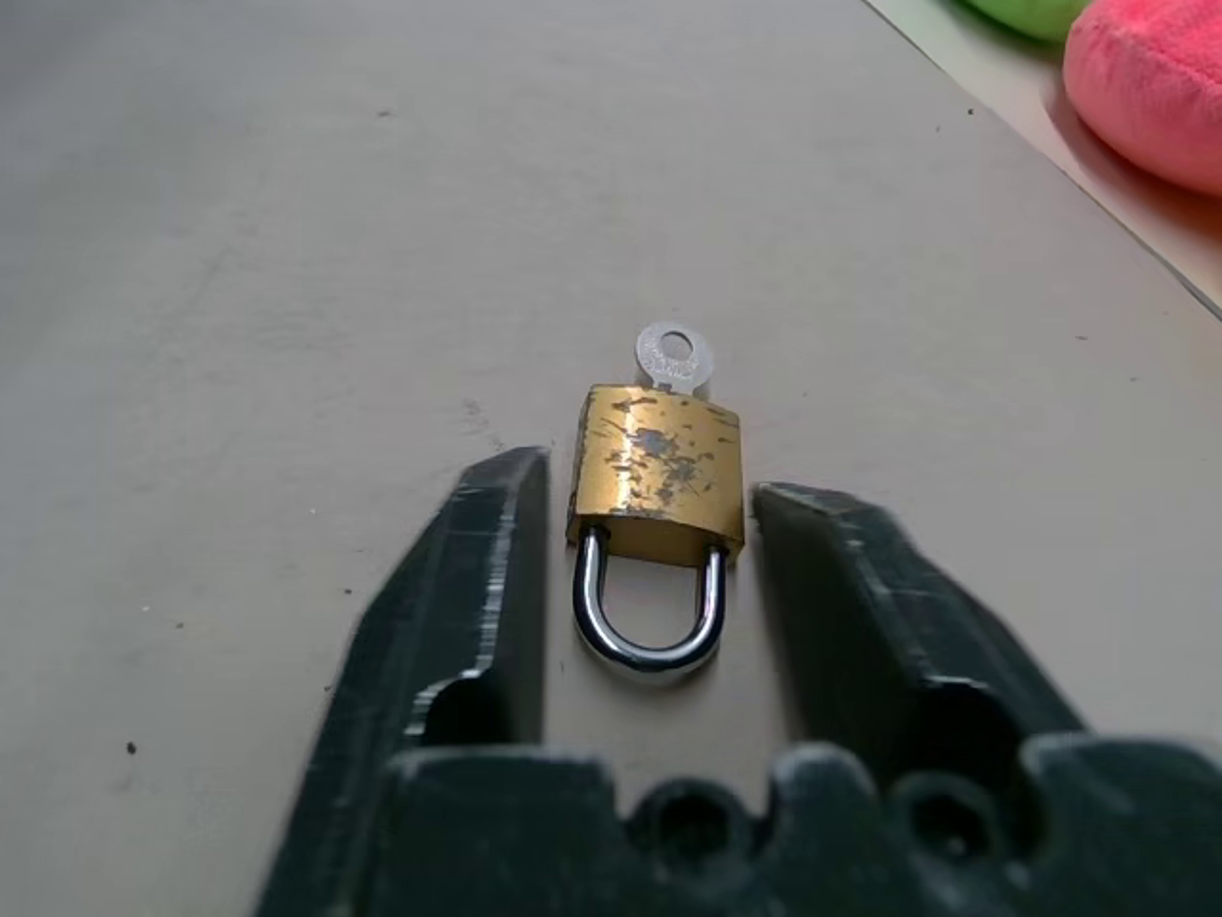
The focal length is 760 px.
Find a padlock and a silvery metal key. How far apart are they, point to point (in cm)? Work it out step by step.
Padlock: at (653, 472), depth ≈ 10.7 cm
Silvery metal key: at (674, 358), depth ≈ 12.7 cm
Gap in the image plane ≈ 1.9 cm
Depth gap = 12.7 - 10.7 = 2.0 cm
Distance = √(gap in the image plane² + depth gap²) = √(1.9² + 2.0²) = 2.8 cm
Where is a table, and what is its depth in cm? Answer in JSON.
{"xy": [287, 287], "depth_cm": 12.4}
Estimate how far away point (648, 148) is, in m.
0.17
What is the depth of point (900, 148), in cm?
20.0
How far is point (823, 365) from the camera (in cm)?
13.9
